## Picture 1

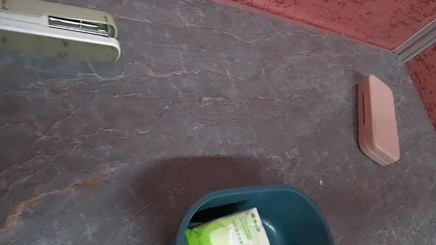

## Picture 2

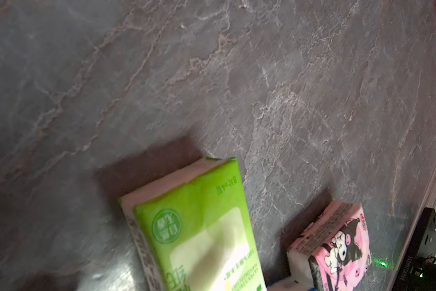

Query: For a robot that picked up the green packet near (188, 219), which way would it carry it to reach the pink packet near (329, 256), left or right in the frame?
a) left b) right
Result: b)
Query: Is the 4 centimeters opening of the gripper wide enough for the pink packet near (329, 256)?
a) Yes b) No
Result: b)
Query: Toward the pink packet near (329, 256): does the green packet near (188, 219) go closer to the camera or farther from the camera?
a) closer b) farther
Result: b)
